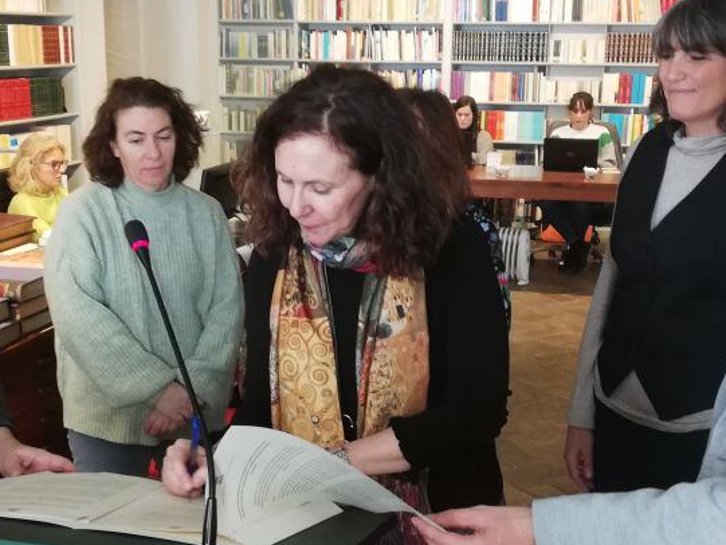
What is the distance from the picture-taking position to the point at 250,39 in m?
9.81

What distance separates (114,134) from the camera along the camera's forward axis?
2767mm

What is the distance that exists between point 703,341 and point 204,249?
1377mm

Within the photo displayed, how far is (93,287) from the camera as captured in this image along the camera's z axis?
265 cm

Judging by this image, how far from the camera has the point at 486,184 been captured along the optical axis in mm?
7393

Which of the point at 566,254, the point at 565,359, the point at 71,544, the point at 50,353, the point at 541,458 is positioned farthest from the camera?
the point at 566,254

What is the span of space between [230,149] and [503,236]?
323 cm

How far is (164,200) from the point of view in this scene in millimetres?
2802

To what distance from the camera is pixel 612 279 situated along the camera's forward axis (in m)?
2.44

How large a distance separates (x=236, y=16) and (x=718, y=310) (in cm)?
834

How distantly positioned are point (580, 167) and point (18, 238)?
16.4 feet

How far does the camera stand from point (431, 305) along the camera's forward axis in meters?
1.71

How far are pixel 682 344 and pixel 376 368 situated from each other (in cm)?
79

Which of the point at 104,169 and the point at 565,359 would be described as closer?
the point at 104,169

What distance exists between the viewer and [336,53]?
960 cm

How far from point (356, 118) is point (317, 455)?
0.65 metres

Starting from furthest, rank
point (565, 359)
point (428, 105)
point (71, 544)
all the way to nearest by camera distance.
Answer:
point (565, 359) → point (428, 105) → point (71, 544)

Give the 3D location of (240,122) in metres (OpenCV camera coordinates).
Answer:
(-1.21, -1.47, 9.97)

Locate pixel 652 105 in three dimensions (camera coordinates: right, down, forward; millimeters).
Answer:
(696, -400, 2450)

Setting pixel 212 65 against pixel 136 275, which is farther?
pixel 212 65

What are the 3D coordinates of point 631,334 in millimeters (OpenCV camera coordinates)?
(602, 141, 2263)

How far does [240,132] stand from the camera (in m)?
9.97

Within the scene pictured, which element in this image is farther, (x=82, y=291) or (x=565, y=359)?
(x=565, y=359)
